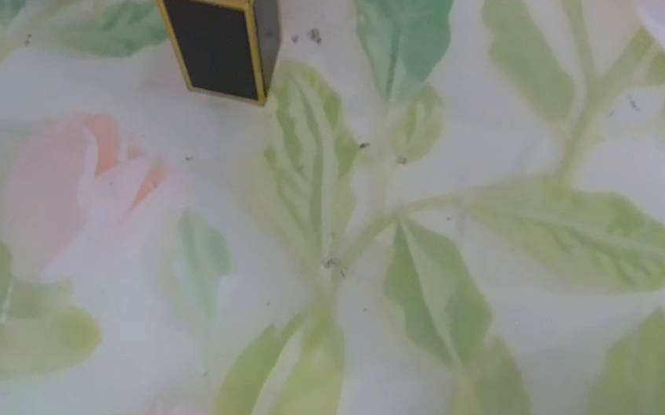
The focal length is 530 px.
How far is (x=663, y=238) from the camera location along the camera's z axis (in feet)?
0.463

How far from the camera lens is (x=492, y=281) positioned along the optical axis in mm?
135

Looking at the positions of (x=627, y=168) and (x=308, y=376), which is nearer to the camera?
(x=308, y=376)

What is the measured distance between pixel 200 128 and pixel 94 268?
0.044 meters

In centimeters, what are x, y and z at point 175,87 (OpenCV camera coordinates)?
(-4.5, -3.1, 15.1)

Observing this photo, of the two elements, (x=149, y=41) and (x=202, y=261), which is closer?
(x=202, y=261)

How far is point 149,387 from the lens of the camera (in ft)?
0.402

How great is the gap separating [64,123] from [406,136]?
0.310ft

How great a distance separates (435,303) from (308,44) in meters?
0.079

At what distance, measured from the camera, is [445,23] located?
162mm

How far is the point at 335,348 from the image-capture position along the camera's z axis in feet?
0.418

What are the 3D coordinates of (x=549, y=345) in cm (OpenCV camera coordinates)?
(5.4, 3.2, 13.0)

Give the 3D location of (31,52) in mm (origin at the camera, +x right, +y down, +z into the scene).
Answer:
(-86, -41, 153)

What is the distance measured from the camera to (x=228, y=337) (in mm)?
127

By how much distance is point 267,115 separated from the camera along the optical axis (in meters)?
0.149

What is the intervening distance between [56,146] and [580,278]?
0.469 feet

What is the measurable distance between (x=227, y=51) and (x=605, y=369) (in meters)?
0.118

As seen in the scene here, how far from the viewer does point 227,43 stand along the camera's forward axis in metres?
0.128

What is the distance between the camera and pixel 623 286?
0.136 metres

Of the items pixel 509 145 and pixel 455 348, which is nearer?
pixel 455 348

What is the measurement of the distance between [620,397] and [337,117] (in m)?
0.098
